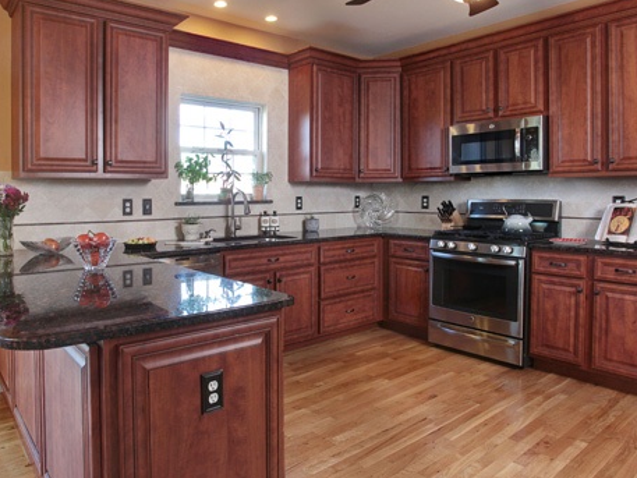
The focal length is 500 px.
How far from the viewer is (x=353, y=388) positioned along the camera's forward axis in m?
3.26

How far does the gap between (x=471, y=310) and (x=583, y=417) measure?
1.17 meters

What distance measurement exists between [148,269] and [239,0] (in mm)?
2471

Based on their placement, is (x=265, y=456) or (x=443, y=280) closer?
(x=265, y=456)

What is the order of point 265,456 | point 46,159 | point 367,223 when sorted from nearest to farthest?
point 265,456 < point 46,159 < point 367,223

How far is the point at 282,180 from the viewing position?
4.60 meters

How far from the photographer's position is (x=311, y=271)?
409 cm

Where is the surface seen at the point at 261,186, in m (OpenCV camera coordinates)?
(-0.50, -0.47, 4.39)

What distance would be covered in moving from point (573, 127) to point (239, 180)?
2.62m

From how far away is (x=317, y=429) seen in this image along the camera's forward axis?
2687 millimetres

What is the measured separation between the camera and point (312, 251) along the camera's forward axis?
13.4ft

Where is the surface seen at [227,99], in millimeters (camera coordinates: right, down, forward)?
(-759, -1170, 4172)

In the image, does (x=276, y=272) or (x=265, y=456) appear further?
(x=276, y=272)

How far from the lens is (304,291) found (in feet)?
13.3

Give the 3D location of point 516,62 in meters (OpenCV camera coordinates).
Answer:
(1.54, -1.37, 3.85)

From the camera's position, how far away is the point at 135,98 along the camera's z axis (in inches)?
130

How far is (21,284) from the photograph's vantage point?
6.24ft

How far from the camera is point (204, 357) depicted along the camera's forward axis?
4.97 feet

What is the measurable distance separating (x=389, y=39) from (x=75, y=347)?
4248 millimetres

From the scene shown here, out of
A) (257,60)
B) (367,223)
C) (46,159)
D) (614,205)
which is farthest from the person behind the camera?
(367,223)

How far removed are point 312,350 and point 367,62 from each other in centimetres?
271

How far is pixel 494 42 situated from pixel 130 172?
2.96 metres

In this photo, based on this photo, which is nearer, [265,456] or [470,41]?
[265,456]
